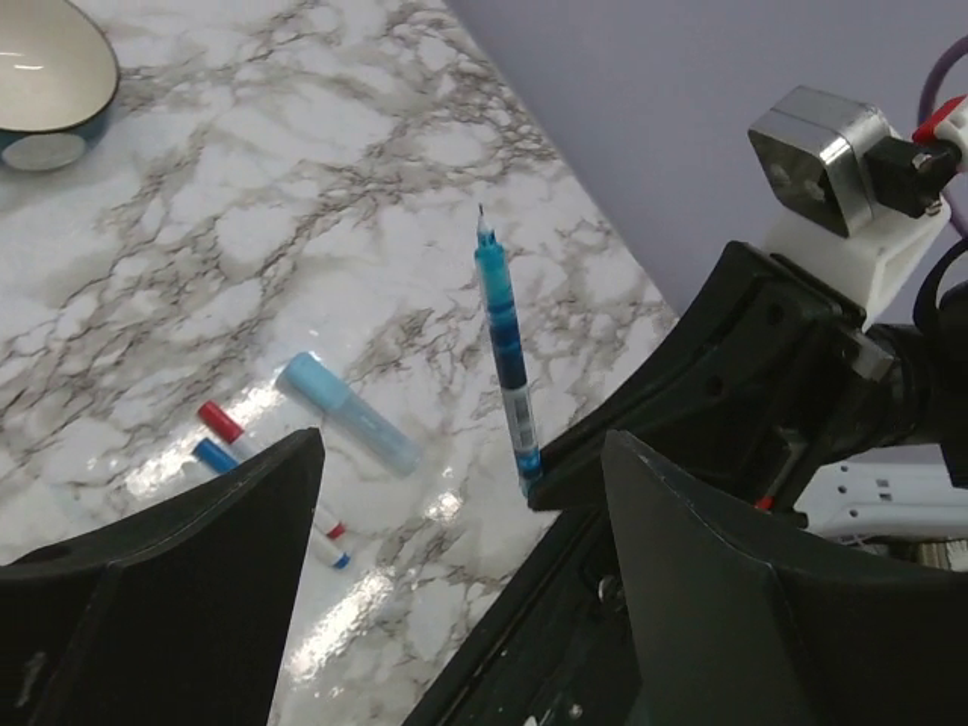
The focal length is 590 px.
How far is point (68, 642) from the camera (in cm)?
6.1
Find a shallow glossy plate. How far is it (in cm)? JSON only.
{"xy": [58, 64], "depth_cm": 37.1}
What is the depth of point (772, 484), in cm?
22.3
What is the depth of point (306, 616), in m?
0.374
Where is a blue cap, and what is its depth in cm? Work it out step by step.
Location: (304, 374)
Edges: (290, 361), (342, 404)
Apparent size = sqrt((342 - 290)^2 + (404 - 361)^2) = 67 px
Real size ≈ 4.7 cm
Depth = focal length * real size / apparent size = 590 * 4.7 / 67 = 41.4 cm
